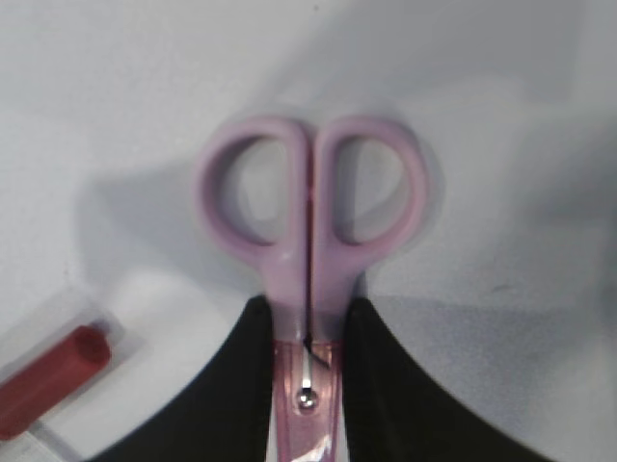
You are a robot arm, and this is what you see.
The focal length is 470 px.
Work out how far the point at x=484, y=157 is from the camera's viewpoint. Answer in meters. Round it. 0.11 meters
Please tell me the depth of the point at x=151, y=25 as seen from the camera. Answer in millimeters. 97 millimeters
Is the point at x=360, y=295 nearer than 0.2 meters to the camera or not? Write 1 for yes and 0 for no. 1
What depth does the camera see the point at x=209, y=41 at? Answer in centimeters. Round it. 10 centimeters
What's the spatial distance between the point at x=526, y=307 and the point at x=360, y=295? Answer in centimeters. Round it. 4 centimeters
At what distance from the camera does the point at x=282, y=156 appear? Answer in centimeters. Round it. 10 centimeters
